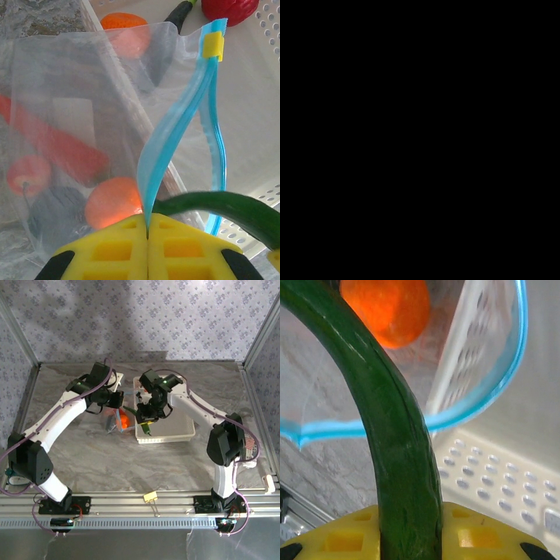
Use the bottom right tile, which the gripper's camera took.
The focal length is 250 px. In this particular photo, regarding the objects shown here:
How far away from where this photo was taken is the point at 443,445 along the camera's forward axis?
193 millimetres

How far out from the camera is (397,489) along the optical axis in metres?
0.067

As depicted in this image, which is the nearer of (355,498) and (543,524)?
(543,524)

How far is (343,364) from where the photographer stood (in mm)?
66

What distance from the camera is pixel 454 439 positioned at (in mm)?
208

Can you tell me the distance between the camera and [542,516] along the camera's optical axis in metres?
0.162

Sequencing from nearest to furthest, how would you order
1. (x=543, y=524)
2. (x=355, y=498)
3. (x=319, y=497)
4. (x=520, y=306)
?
(x=543, y=524) → (x=520, y=306) → (x=355, y=498) → (x=319, y=497)

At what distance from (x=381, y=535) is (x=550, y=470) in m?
0.181

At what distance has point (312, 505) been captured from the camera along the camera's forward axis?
0.357 m

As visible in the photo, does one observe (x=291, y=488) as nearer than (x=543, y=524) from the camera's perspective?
No

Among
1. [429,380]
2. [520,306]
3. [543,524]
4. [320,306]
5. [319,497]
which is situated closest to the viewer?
[320,306]

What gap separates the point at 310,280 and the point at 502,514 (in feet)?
0.510

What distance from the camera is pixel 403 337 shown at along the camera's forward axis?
159 mm

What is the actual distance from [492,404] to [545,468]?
0.225ft

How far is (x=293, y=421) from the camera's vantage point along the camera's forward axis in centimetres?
31.4

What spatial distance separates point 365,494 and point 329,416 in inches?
4.21

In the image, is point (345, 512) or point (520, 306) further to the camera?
point (345, 512)

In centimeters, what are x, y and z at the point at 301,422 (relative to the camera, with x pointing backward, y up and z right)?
(-30.9, -0.3, -15.2)

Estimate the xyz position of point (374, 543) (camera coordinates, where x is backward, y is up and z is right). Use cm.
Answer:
(-6.6, -3.4, -1.2)

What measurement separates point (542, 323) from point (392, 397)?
0.518 ft

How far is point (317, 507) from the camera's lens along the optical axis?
35.3 centimetres

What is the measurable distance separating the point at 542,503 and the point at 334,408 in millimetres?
224

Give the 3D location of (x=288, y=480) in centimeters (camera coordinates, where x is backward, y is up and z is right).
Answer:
(-36.2, -9.2, -20.0)
